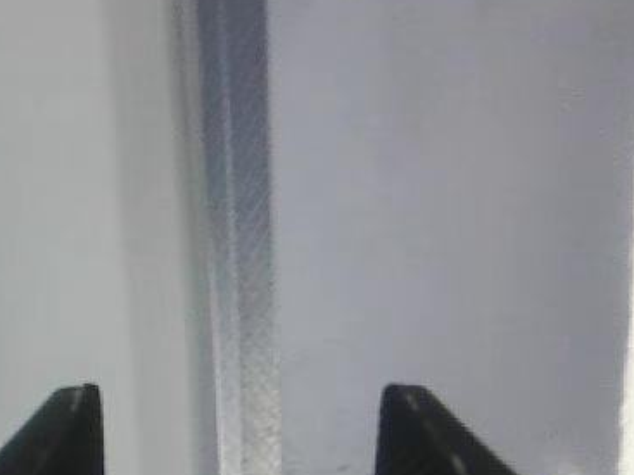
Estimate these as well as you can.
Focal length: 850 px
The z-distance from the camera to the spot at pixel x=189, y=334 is 20 cm.
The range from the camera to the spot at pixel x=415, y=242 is 21 cm.
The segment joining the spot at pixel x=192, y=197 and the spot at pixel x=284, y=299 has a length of 3 cm.
